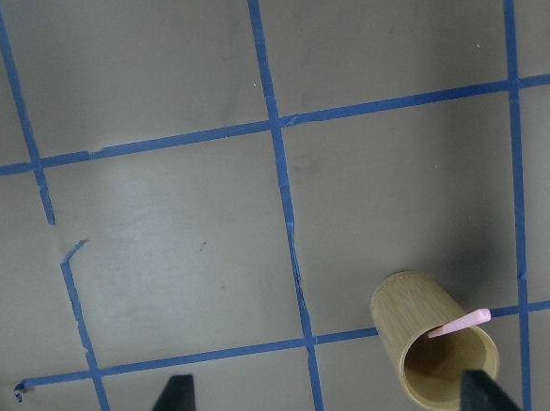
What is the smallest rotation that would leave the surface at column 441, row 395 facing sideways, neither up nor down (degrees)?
around 1 degree
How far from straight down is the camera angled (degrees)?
around 11 degrees
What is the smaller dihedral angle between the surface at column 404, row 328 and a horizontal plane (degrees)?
around 89 degrees
